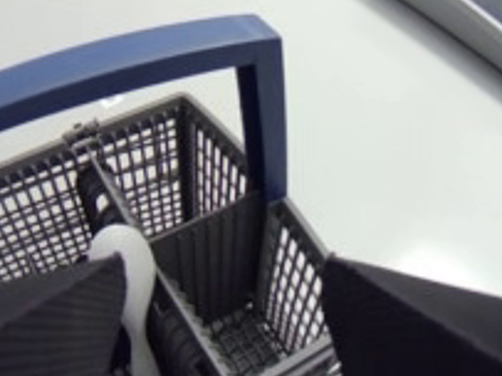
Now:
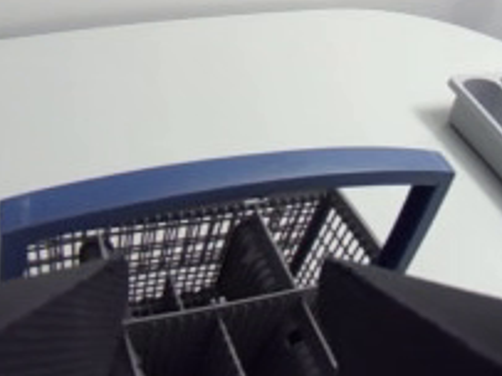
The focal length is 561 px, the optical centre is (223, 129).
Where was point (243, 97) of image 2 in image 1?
[128, 19]
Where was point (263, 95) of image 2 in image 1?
[151, 10]
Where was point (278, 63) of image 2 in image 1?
out of view
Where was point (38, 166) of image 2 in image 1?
out of view
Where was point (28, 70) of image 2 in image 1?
out of view
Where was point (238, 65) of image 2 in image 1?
out of view
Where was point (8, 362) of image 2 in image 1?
on the gripper
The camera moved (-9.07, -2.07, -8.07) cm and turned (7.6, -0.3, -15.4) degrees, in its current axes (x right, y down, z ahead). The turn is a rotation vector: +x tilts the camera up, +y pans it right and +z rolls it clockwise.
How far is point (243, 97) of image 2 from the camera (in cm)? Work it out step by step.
In image 1: (128, 19)
Lens distortion: small
Without the rotation = (128, 19) rotated by (-7.6, 0.3, 15.4) degrees = (155, 74)
Disparity in x = 155 - 243 = -88 px
Pixels from centre = 155 - 223 = -68 px
Depth = (focal length · move right - pixels from centre · move ahead) / disparity = (561 · (-9.07) - (-68) · (-8.07)) / (-88) = (-5088.27 - 548.76) / (-88) = -5637.03 / (-88) = 64.1 cm
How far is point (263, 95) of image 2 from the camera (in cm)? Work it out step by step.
In image 1: (151, 10)
Lens distortion: small
Without the rotation = (151, 10) rotated by (-7.6, 0.3, 15.4) degrees = (179, 71)
Disparity in x = 179 - 263 = -84 px
Pixels from centre = 179 - 223 = -44 px
Depth = (focal length · move right - pixels from centre · move ahead) / disparity = (561 · (-9.07) - (-44) · (-8.07)) / (-84) = (-5088.27 - 355.08) / (-84) = -5443.35 / (-84) = 64.8 cm
